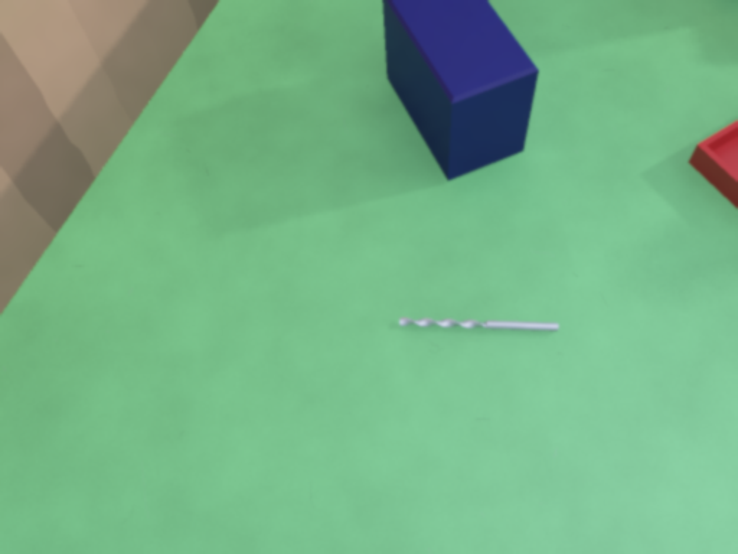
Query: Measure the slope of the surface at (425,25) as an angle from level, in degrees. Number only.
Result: 0
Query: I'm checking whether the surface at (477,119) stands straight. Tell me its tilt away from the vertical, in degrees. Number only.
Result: 0
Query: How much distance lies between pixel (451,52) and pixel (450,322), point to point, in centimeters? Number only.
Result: 10.4
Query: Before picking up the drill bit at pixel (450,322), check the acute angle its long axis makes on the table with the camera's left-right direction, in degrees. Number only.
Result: 4
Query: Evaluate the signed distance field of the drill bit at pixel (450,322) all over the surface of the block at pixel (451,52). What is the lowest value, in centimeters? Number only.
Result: 6.5
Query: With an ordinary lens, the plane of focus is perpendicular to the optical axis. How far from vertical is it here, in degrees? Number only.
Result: 62
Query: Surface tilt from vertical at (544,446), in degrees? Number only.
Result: 90
